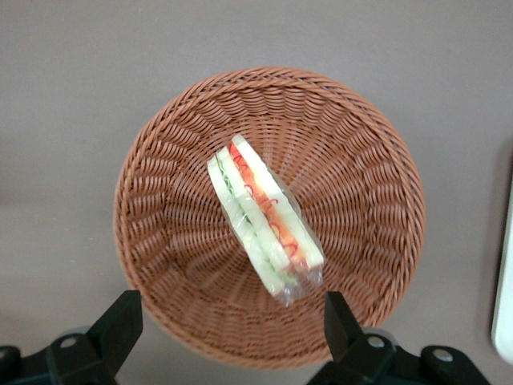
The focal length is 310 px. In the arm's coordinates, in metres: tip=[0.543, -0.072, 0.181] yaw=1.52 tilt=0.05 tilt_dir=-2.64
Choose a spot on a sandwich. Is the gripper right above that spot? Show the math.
Sandwich: pixel (264, 220)
Spot straight below the gripper: (245, 253)
Offset right in the picture ≈ 0.016 m
Offset up in the picture ≈ 0.025 m
Picture right, in the arm's axes = (cos(yaw), sin(yaw)) = (cos(1.52), sin(1.52)) = (0.051, 0.999)
Picture up, in the arm's axes = (-sin(yaw), cos(yaw)) = (-0.999, 0.051)
Move = offset right * picture right + offset up * picture up = 0.016 * (0.051, 0.999) + 0.025 * (-0.999, 0.051) = (-0.024, 0.017) m
Goal = tip + move = (0.543, -0.072) + (-0.024, 0.017) = (0.519, -0.055) m
Distance to move = sqrt((-0.024)^2 + 0.017^2) = 0.029 m
Lined up (within 0.02 m)? 0.029 >= 0.02, so no
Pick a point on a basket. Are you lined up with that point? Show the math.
Basket: pixel (369, 160)
Spot straight below the gripper: (245, 253)
Offset right in the picture ≈ 0.118 m
Offset up in the picture ≈ 0.069 m
Picture right, in the arm's axes = (cos(yaw), sin(yaw)) = (cos(1.52), sin(1.52)) = (0.051, 0.999)
Picture up, in the arm's axes = (-sin(yaw), cos(yaw)) = (-0.999, 0.051)
Move = offset right * picture right + offset up * picture up = 0.118 * (0.051, 0.999) + 0.069 * (-0.999, 0.051) = (-0.063, 0.121) m
Goal = tip + move = (0.543, -0.072) + (-0.063, 0.121) = (0.480, 0.049) m
Distance to move = sqrt((-0.063)^2 + 0.121^2) = 0.136 m
Lined up (within 0.02 m)? 0.136 >= 0.02, so no
